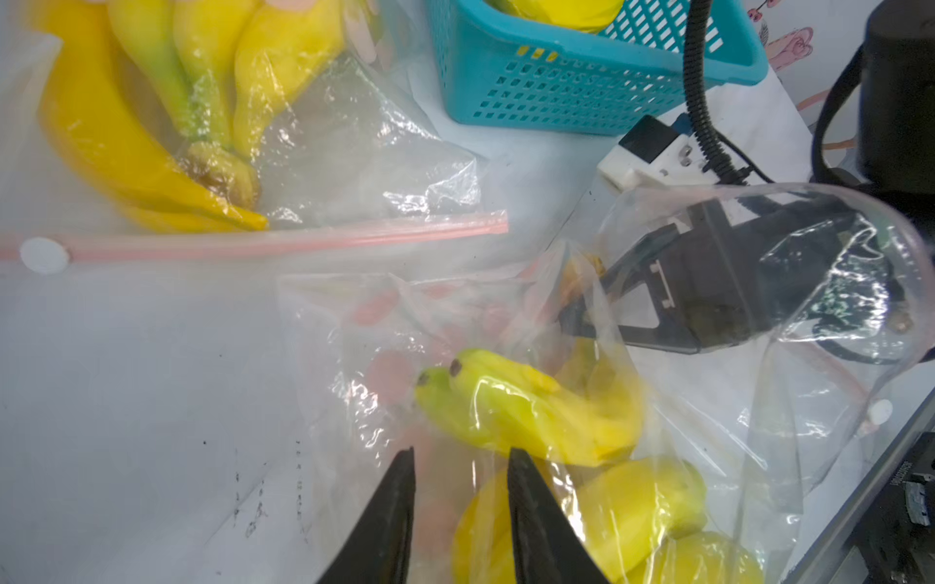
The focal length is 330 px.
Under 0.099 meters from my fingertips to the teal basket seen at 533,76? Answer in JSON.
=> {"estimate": false}
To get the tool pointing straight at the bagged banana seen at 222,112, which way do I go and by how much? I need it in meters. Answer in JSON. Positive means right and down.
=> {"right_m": -0.113, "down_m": -0.086}
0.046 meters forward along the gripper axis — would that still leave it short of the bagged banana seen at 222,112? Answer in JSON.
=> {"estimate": true}
